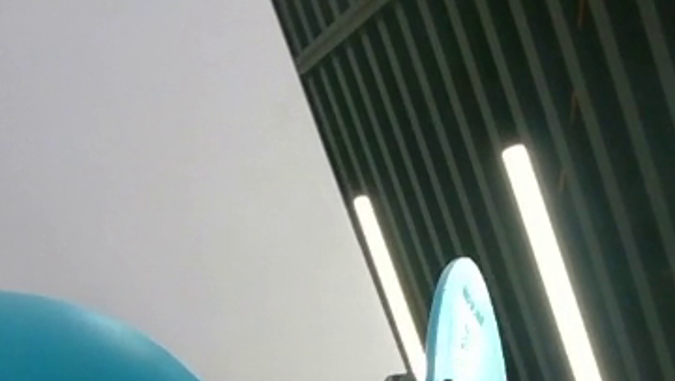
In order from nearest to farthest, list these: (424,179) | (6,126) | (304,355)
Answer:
(6,126) < (304,355) < (424,179)

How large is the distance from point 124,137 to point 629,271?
1609mm

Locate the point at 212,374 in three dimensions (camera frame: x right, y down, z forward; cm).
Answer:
(-12.9, 19.4, 85.4)

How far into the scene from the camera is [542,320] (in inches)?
97.04

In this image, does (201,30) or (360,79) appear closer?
(201,30)

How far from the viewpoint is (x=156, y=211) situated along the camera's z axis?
85.8 centimetres

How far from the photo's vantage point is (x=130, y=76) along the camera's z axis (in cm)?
87.0

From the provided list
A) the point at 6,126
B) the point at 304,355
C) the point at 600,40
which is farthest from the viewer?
the point at 600,40

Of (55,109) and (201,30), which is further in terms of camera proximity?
(201,30)

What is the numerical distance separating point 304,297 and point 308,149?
0.544 feet

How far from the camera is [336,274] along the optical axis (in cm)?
92.1

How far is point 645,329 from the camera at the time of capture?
82.92 inches

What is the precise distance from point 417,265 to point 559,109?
3.499 feet

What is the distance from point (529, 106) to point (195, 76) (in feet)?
4.922

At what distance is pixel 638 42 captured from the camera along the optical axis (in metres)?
1.880

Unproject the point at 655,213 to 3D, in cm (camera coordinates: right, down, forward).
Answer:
(79.4, 5.4, 195.2)

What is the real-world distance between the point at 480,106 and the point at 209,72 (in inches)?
64.25

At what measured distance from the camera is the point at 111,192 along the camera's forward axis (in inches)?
33.26

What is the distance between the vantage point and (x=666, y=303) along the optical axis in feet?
6.669

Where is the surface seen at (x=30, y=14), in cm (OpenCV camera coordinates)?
(-29.1, -16.6, 84.3)

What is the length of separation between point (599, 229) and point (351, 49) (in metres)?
1.205

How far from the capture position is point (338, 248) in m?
0.927
